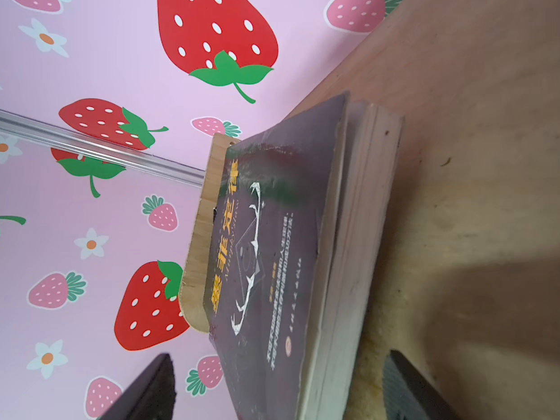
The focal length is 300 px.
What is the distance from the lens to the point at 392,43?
149 mm

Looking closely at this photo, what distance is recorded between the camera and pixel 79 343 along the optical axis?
618 mm

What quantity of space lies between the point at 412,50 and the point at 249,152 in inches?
4.48

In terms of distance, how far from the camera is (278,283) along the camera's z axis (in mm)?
127

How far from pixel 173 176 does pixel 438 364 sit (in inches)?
29.46

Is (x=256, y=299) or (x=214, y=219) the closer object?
(x=256, y=299)

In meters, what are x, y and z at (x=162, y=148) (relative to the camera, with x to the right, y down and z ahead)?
(-0.275, -0.137, 0.701)

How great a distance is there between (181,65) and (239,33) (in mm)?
118

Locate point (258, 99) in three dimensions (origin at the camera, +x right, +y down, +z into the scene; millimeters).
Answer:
(-36, -177, 510)

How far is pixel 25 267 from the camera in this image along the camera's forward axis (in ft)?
2.001

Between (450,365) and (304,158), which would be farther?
(304,158)

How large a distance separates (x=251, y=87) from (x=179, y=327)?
0.521m

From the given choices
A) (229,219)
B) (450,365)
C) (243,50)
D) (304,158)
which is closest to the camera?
(450,365)

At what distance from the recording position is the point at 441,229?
4.08 inches

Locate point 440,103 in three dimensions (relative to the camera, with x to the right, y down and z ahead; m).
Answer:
(0.061, -0.038, 0.114)

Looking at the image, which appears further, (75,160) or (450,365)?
(75,160)

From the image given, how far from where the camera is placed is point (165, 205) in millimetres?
749

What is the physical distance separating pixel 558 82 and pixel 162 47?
18.49 inches

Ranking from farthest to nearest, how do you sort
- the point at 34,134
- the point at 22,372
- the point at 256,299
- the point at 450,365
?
the point at 34,134
the point at 22,372
the point at 256,299
the point at 450,365

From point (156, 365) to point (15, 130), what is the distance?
792 millimetres

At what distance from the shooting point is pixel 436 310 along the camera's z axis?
9.9 cm

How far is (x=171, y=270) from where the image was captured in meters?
0.722

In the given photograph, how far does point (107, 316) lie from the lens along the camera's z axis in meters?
0.648
